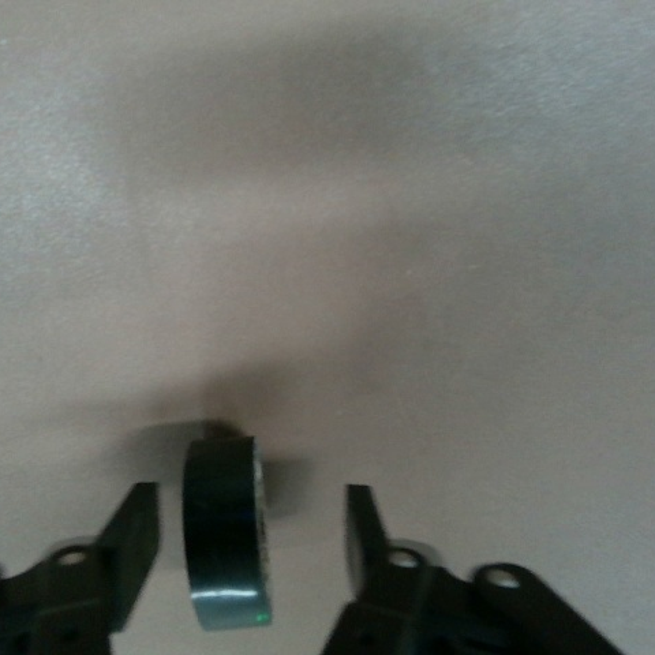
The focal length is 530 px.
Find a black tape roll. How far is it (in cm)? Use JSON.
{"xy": [223, 497], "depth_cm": 13.0}
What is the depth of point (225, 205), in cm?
14.2
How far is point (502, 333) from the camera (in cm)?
16.0
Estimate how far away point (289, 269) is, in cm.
14.9
